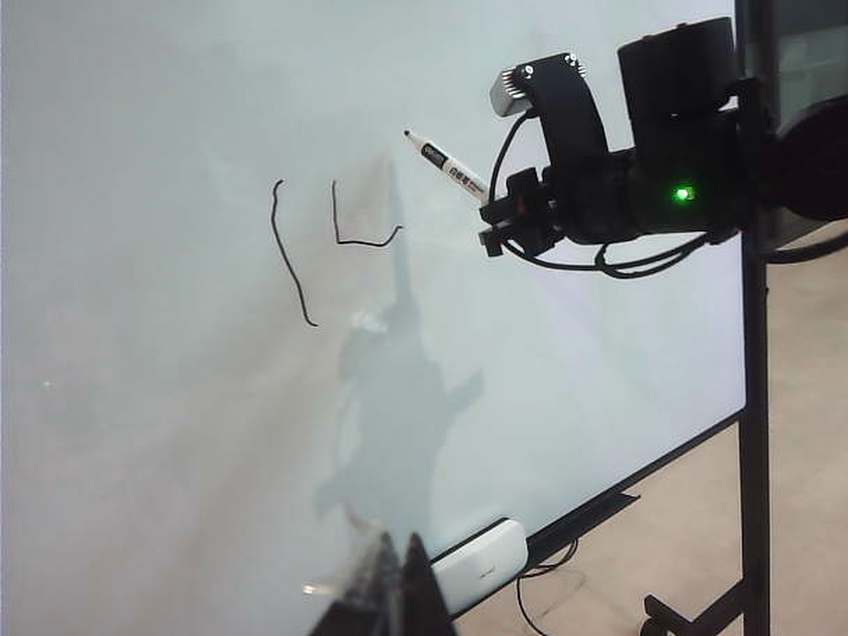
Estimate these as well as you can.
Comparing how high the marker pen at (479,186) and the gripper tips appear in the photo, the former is higher.
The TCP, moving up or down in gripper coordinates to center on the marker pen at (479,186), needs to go 8.7 centimetres down.
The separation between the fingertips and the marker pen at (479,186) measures 44.1 centimetres.
